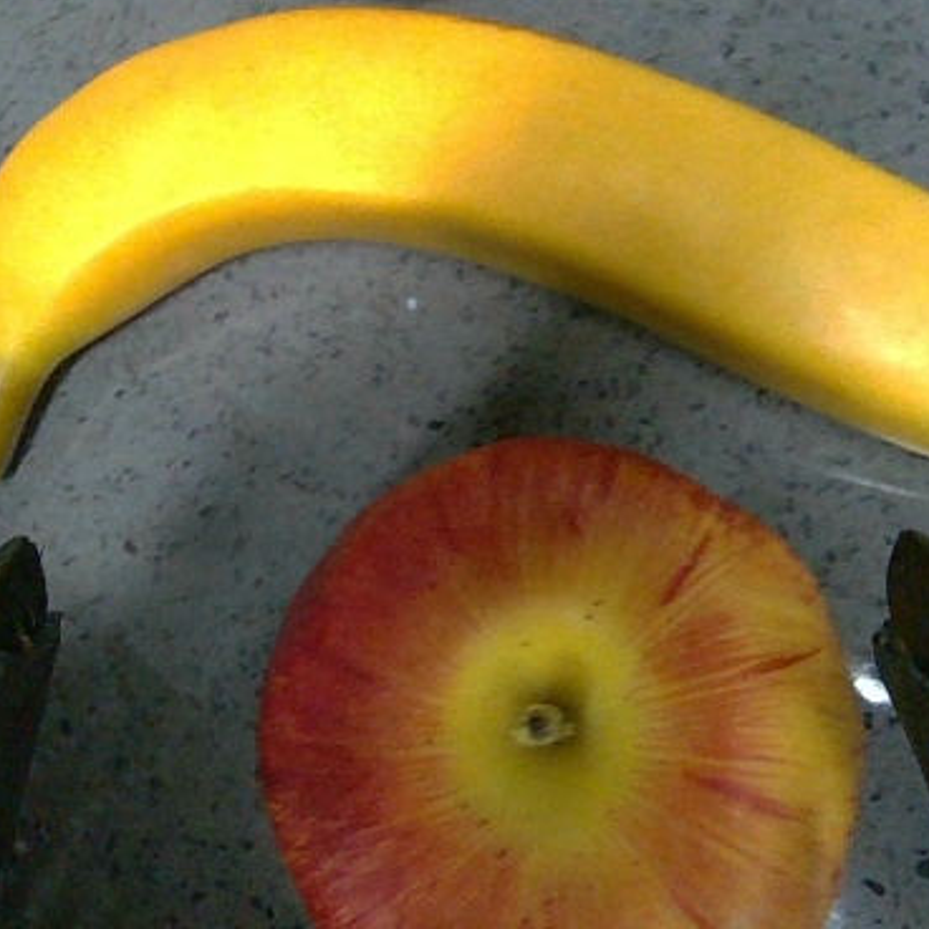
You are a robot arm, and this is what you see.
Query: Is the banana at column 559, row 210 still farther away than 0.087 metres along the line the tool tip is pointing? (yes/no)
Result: no
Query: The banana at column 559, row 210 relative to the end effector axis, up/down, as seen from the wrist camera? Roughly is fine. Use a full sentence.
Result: To line the gripper up with the banana at column 559, row 210 in its own frame, it must move 0.01 metres up.
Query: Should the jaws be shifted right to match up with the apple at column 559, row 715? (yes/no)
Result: yes
